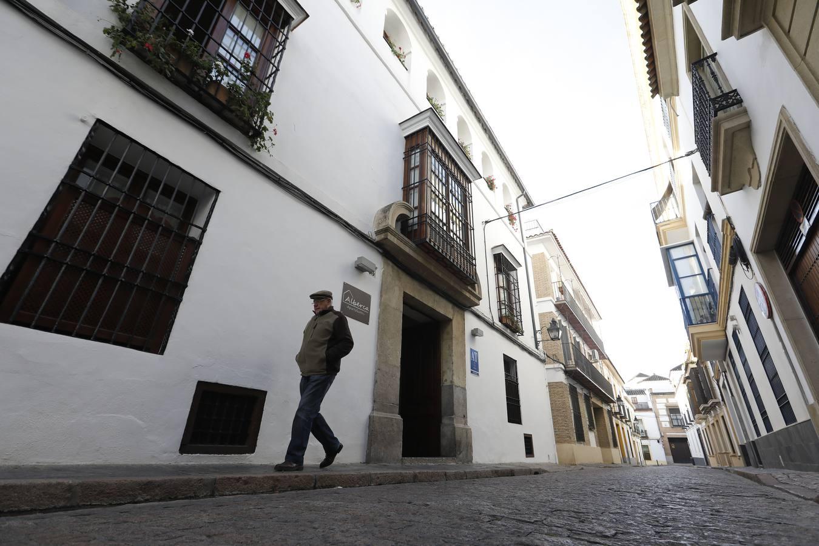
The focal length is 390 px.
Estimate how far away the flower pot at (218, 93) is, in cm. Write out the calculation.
Endpoints: (208, 83), (228, 98)
True size ≈ 25.9 cm
Size in the image = √((228 - 208)² + (98 - 83)²) = 25 px
Depth = focal length × true size / size in the image = 390 × 25.9 / 25 = 404.0 cm
